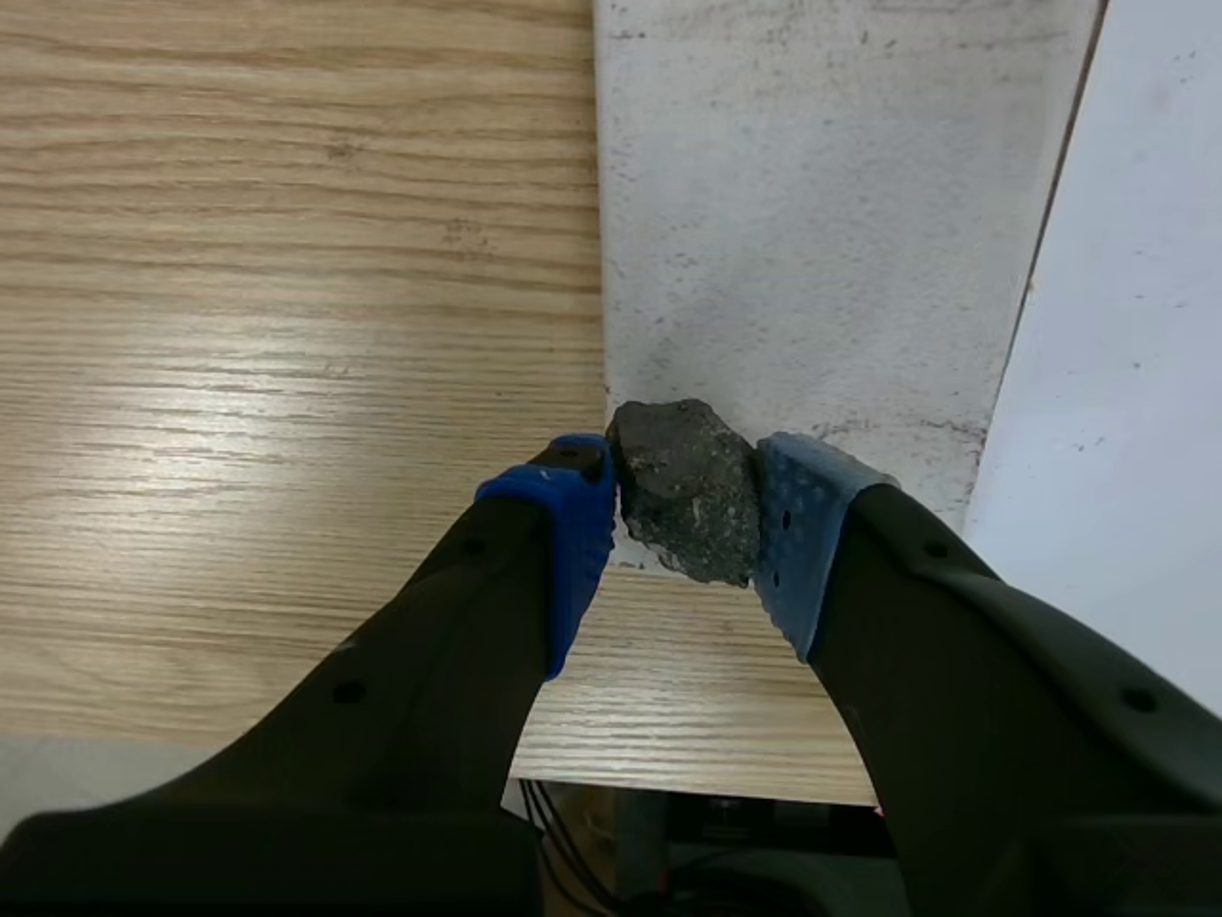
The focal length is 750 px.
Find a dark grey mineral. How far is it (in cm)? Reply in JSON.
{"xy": [690, 491], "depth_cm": 11.9}
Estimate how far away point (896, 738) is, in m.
0.10
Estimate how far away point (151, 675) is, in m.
0.18
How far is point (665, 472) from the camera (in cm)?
12.0
